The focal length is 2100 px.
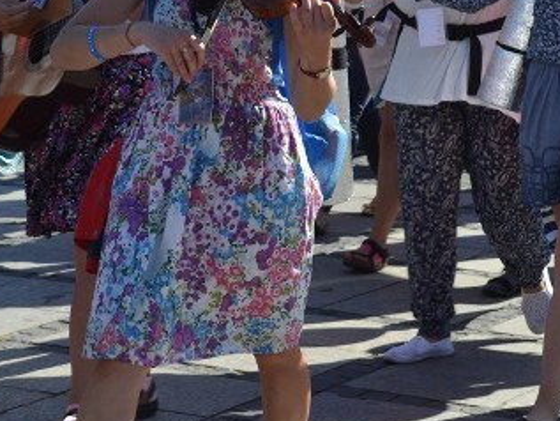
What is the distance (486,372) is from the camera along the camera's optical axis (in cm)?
747

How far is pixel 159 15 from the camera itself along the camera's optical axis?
5.16 metres

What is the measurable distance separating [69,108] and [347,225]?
4477 mm

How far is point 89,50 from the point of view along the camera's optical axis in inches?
203

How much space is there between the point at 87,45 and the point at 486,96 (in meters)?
2.31

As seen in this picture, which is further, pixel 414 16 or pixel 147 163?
pixel 414 16

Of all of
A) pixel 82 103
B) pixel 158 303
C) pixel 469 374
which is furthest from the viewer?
pixel 469 374

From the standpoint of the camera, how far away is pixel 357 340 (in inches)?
312

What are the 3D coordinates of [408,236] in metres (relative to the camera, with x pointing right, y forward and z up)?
(0.47, 7.73, -0.09)

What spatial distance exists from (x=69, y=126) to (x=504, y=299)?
313 cm

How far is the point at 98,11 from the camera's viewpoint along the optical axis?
5275mm

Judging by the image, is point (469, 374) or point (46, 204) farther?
point (469, 374)

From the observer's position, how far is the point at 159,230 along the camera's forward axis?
513 centimetres

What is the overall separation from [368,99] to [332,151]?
375 cm

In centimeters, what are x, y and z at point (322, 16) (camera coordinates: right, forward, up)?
(10, 491, 45)

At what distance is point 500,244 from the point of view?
7.76 meters

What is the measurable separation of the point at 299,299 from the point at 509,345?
2799 millimetres

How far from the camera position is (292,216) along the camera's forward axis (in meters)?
5.19

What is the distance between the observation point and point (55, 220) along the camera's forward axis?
617 centimetres

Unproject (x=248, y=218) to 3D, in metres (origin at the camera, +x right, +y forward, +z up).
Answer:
(-0.08, 5.14, -0.02)

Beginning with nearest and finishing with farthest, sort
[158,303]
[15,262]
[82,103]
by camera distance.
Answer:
1. [158,303]
2. [82,103]
3. [15,262]

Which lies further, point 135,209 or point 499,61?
point 499,61

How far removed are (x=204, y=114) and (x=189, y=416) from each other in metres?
1.81
